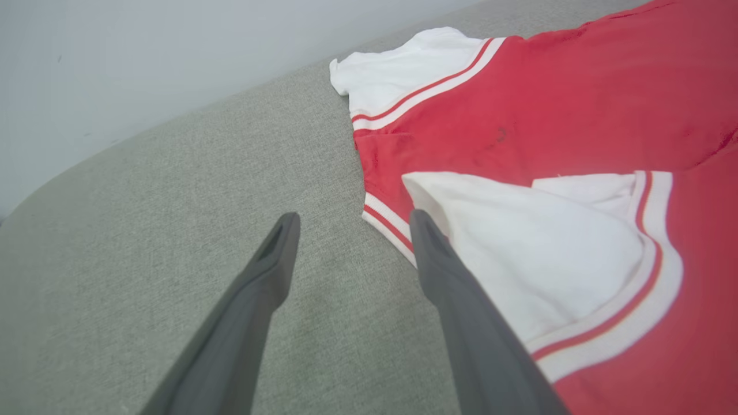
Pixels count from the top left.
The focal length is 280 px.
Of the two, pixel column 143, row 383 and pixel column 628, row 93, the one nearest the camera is pixel column 143, row 383.
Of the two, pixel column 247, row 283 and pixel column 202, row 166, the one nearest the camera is pixel column 247, row 283.
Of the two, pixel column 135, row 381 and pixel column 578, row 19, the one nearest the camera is pixel column 135, row 381.
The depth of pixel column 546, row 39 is 9.6 inches.
